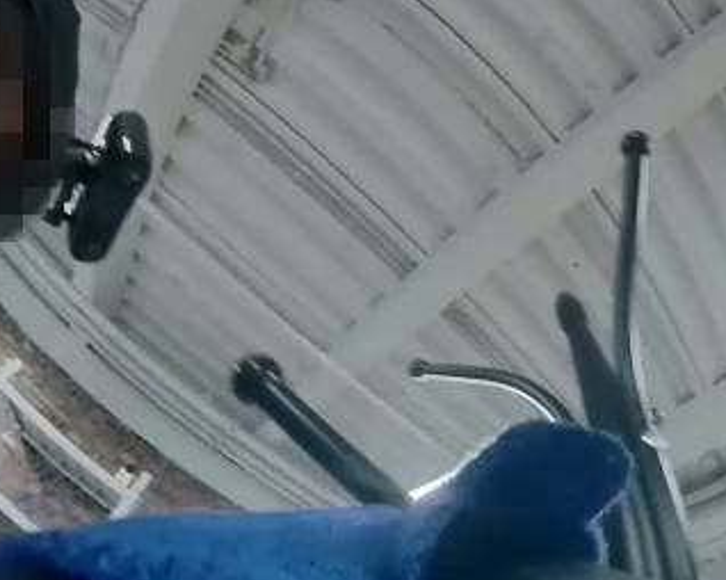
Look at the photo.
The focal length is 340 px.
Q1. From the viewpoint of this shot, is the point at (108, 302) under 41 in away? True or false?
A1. false

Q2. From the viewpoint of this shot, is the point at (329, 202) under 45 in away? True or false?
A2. false

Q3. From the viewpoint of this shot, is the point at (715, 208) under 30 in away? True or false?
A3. false

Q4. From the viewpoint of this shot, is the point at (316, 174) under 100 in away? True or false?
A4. true

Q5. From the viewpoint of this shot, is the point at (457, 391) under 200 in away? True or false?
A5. true

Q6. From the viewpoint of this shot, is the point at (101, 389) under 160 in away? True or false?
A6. true

